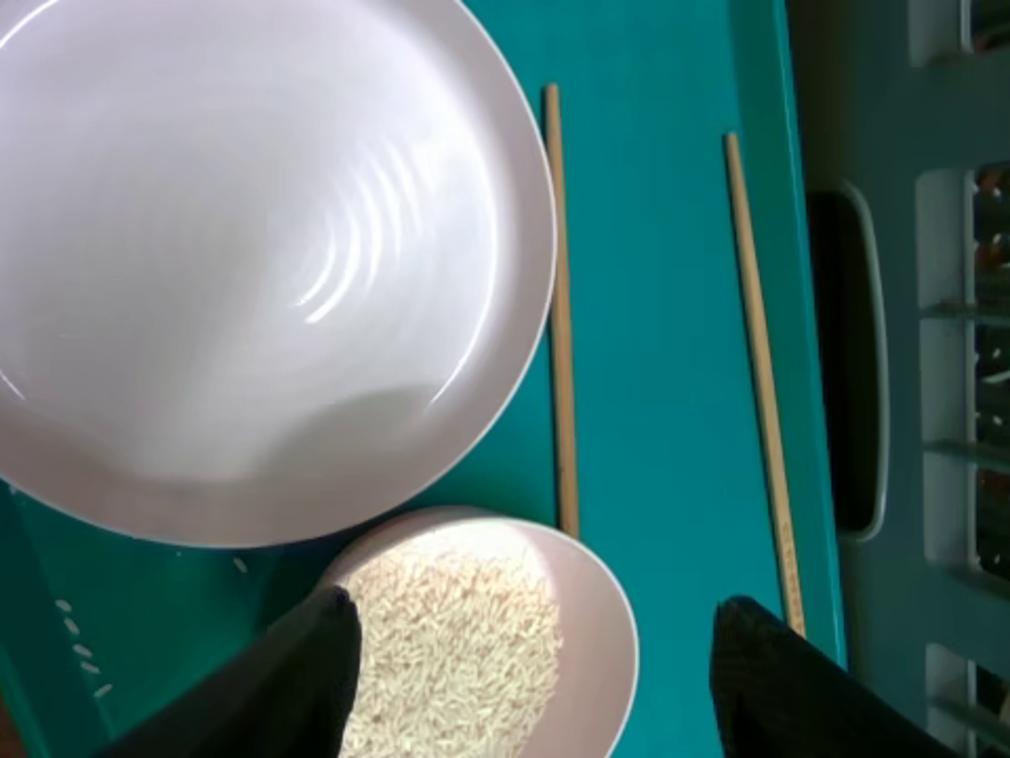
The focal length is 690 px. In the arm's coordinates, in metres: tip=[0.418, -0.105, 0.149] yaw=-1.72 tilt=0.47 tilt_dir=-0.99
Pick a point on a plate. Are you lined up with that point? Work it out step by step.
Plate: at (211, 209)
Spot straight below the gripper: (379, 418)
Gap right in the image ≈ -0.050 m
Gap up in the image ≈ 0.067 m
Image right, in the arm's axes = (cos(yaw), sin(yaw)) = (cos(-1.72), sin(-1.72)) = (-0.149, -0.989)
Image up, in the arm's axes = (-sin(yaw), cos(yaw)) = (0.989, -0.149)
Move = gap right * image right + gap up * image up = -0.050 * (-0.149, -0.989) + 0.067 * (0.989, -0.149) = (0.074, 0.039) m
Goal = tip + move = (0.418, -0.105) + (0.074, 0.039) = (0.492, -0.066) m
Length of the move = sqrt(0.074^2 + 0.039^2) = 0.084 m
Lined up (within 0.02 m)? 0.084 >= 0.02, so no
